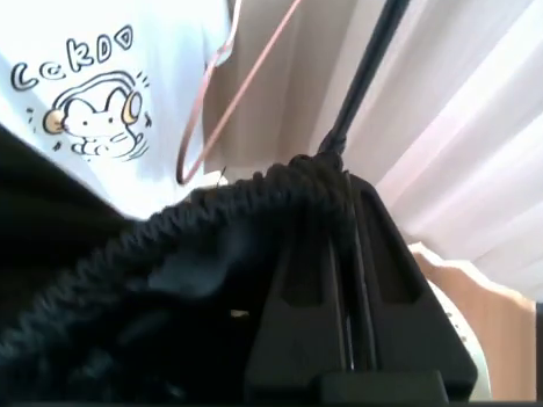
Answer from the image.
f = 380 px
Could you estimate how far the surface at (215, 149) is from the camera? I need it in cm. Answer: 108.1 centimetres
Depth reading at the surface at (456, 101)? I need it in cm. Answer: 72.3 centimetres
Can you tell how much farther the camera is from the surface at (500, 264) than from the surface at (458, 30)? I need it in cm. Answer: 53.9 centimetres
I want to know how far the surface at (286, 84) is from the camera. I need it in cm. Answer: 85.0 centimetres
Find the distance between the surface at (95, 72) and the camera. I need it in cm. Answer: 52.4 centimetres
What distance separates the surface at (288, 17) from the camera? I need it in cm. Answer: 69.3 centimetres
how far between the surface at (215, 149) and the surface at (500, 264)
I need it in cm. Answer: 95.8 centimetres
